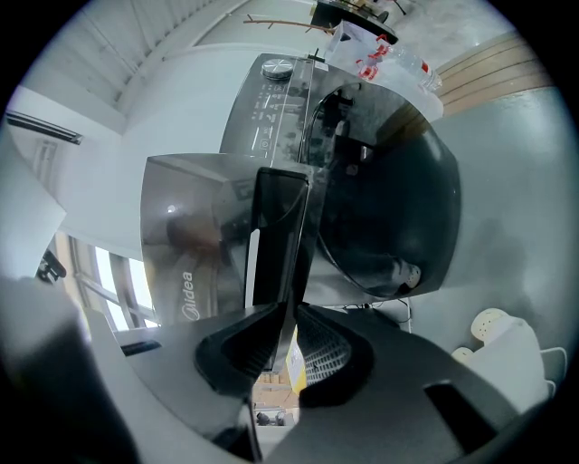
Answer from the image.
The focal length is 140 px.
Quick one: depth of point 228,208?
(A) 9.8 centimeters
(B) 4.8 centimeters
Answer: A
